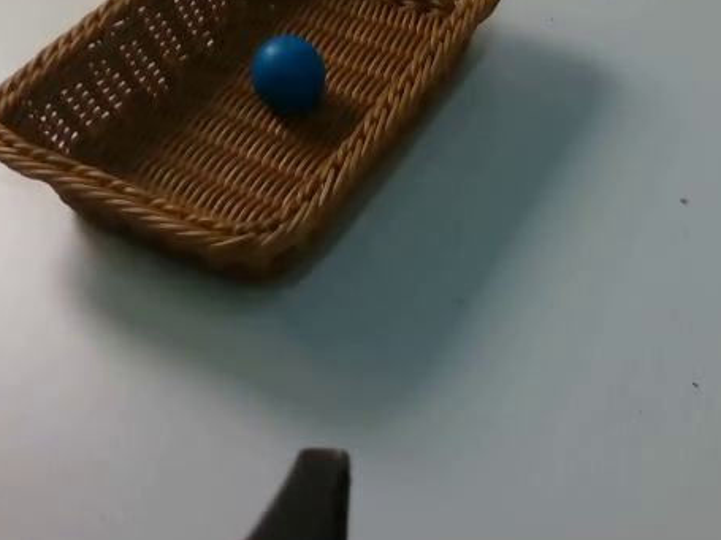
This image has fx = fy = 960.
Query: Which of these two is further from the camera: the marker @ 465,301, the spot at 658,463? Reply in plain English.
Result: I can't spot any marker.
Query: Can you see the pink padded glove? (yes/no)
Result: No.
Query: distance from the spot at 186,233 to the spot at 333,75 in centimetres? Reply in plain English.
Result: 19.9 centimetres or so.
